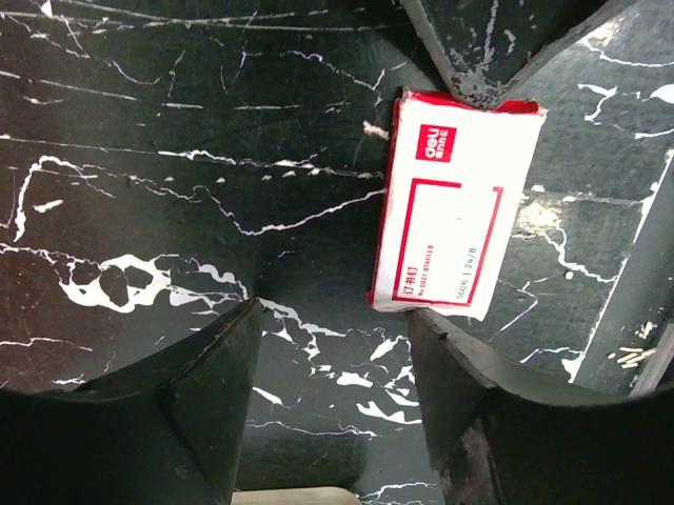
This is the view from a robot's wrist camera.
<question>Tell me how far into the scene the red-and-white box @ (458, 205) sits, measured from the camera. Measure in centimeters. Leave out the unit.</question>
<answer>12.2</answer>
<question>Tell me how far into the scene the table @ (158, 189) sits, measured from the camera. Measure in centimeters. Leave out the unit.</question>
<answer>13.6</answer>
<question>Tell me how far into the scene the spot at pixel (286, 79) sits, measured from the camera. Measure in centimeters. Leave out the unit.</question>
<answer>11.9</answer>
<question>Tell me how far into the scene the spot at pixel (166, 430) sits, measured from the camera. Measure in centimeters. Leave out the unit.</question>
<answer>7.0</answer>
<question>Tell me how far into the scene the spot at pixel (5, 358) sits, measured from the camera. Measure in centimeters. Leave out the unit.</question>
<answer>17.3</answer>
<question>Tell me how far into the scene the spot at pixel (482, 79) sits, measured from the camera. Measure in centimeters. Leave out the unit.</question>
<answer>9.3</answer>
